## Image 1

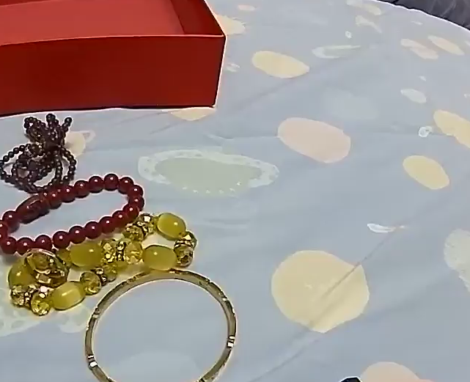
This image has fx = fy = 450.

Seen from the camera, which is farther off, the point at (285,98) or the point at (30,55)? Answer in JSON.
{"value": "point at (285,98)"}
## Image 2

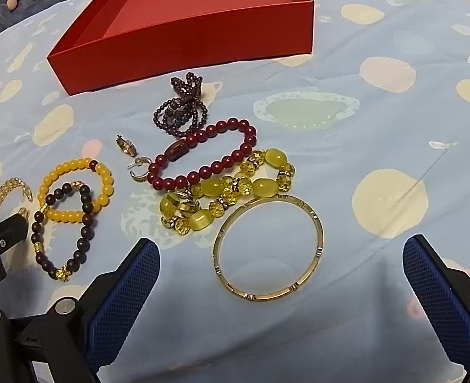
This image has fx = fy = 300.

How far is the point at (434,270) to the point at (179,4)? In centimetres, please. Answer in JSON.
{"value_cm": 38.1}
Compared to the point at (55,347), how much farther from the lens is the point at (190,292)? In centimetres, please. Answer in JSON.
{"value_cm": 9.5}
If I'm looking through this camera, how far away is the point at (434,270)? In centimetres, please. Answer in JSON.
{"value_cm": 8.1}
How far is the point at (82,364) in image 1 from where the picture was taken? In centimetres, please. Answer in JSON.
{"value_cm": 14.9}
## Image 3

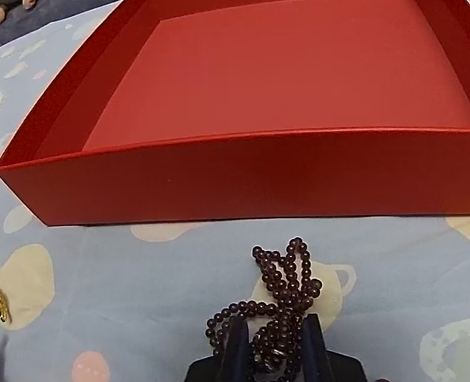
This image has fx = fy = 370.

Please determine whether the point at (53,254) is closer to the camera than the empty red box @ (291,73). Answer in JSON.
{"value": true}
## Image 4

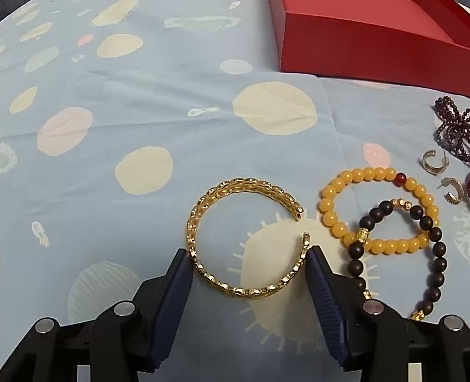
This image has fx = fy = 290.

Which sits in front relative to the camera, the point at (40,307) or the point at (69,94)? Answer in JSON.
{"value": "point at (40,307)"}
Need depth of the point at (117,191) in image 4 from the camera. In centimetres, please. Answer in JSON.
{"value_cm": 14.9}
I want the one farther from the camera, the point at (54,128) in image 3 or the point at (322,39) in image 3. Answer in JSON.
{"value": "point at (322,39) in image 3"}
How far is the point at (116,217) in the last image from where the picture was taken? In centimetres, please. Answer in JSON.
{"value_cm": 14.1}
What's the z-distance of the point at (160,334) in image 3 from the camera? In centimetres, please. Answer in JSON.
{"value_cm": 13.9}
